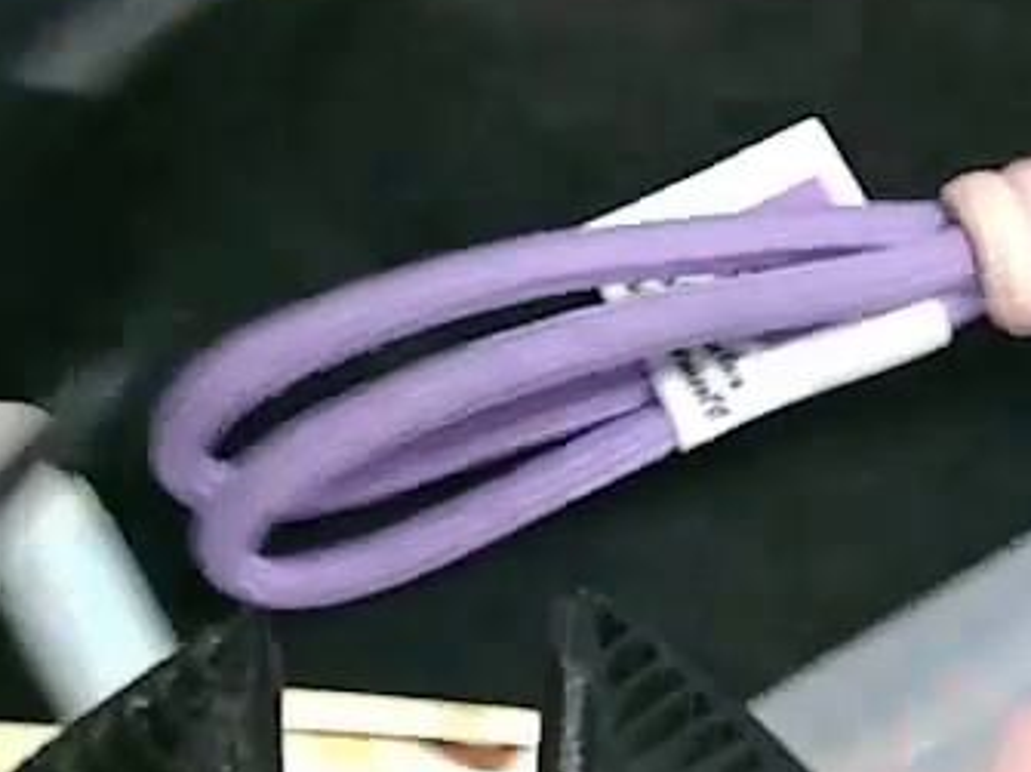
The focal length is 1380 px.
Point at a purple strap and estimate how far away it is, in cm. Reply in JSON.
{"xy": [552, 389], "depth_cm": 14.3}
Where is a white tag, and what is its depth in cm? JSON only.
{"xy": [715, 389], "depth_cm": 14.2}
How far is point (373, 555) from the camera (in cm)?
14.3
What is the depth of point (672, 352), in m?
0.142
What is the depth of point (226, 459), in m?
0.149
